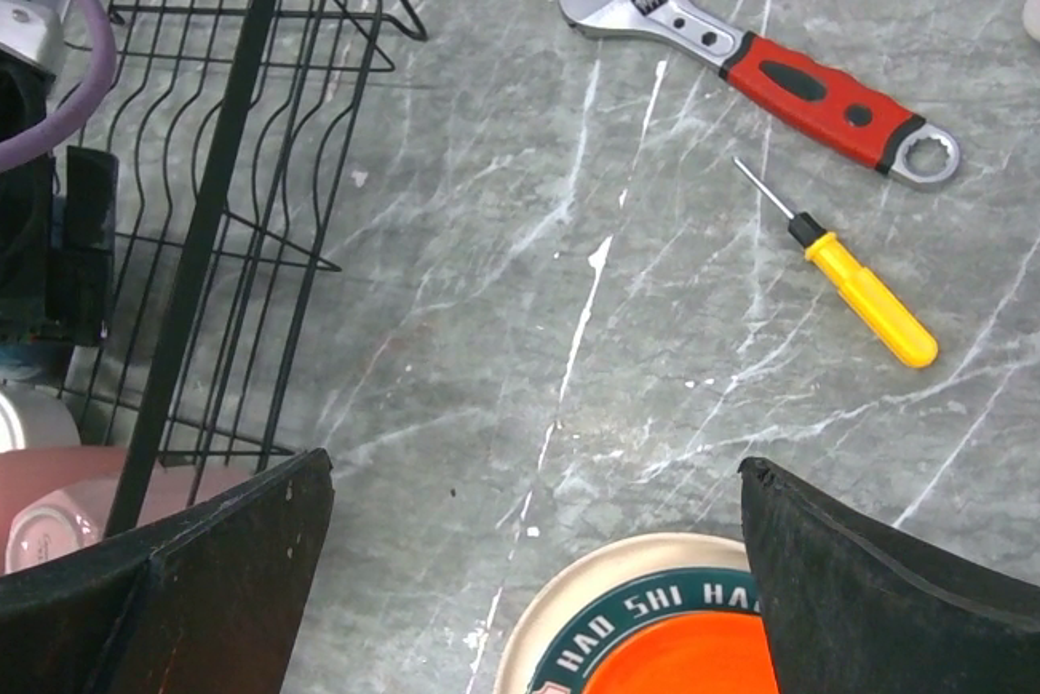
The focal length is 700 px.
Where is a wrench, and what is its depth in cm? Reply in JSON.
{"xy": [805, 91], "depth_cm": 36.7}
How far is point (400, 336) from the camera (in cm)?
43.8
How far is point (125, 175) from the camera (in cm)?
52.4
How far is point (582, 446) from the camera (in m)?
0.395
